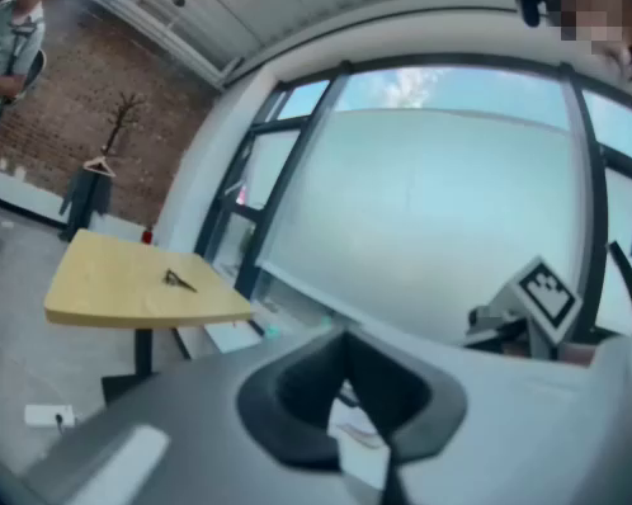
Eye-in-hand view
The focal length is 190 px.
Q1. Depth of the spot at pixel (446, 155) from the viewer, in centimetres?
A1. 76.4 centimetres

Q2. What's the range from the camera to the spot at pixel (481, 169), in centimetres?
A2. 65.7 centimetres

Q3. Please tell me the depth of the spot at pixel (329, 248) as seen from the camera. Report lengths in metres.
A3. 1.088 metres

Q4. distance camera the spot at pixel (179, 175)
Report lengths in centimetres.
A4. 217.5 centimetres

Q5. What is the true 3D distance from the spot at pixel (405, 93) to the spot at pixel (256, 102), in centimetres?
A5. 162.8 centimetres

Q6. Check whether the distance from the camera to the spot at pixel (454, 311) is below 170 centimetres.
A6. yes

